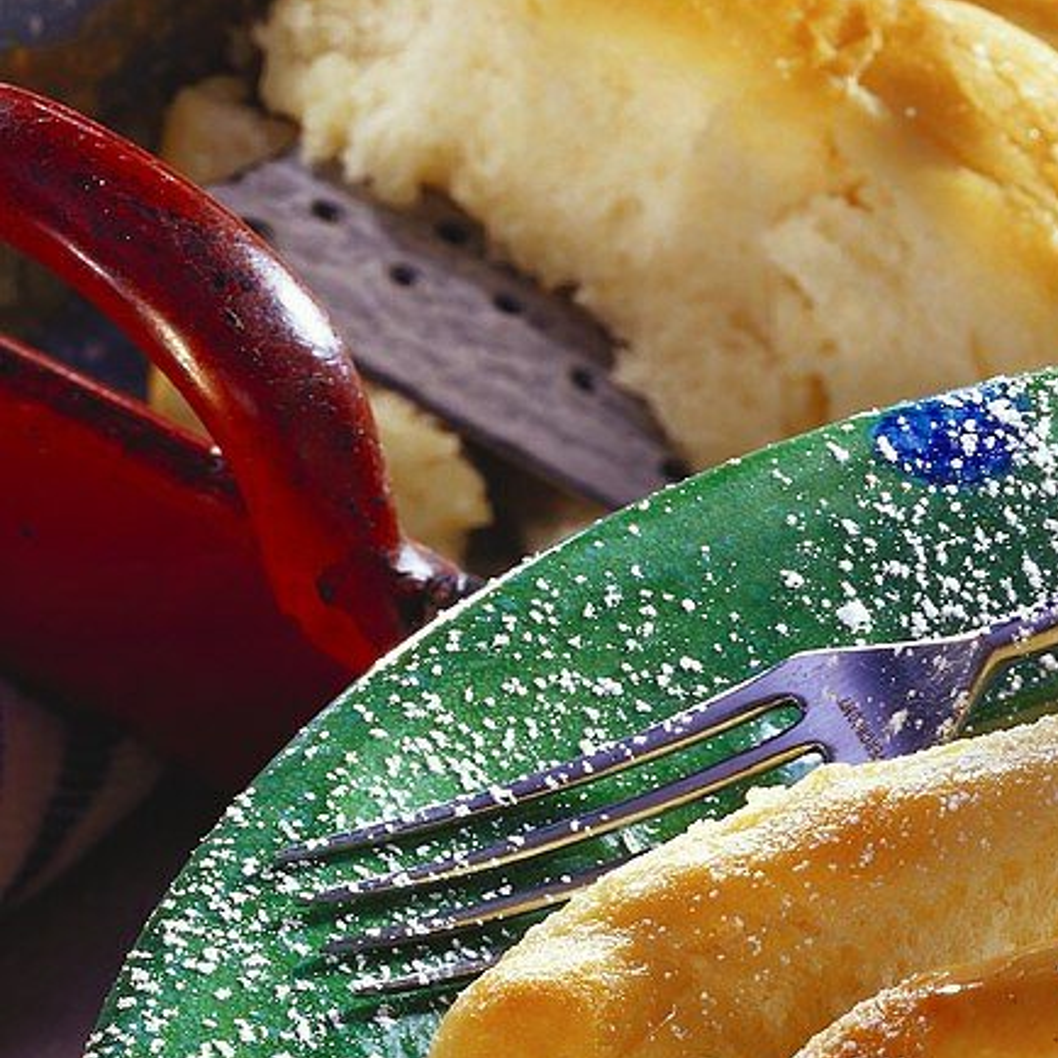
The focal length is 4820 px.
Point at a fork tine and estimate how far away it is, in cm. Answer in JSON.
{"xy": [557, 776], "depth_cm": 48.5}
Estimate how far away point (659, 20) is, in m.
0.637
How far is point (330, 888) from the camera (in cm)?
47.2
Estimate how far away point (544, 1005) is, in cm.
44.3
